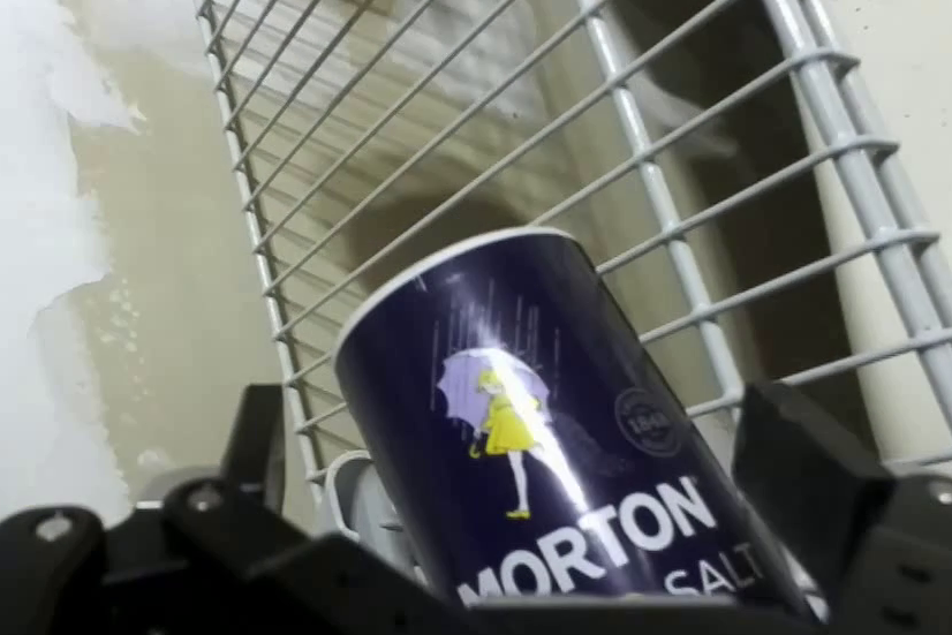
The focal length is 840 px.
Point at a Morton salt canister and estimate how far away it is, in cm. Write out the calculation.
Location: (557, 482)
Endpoints: (419, 558), (673, 395)
Apparent size = √((673 − 419)² + (558 − 395)²) = 302 px
Real size ≈ 7.5 cm
Distance from the camera = focal length × real size ÷ apparent size = 840 × 7.5 ÷ 302 = 20.9 cm
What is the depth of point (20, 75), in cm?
46.5
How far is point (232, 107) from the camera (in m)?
0.495
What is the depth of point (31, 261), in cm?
42.3
